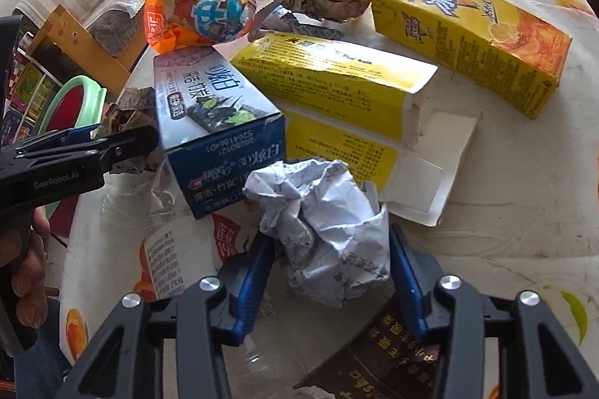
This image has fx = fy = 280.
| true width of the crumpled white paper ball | 4.0 centimetres |
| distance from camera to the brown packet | 8.2 centimetres |
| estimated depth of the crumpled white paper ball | 9.1 centimetres |
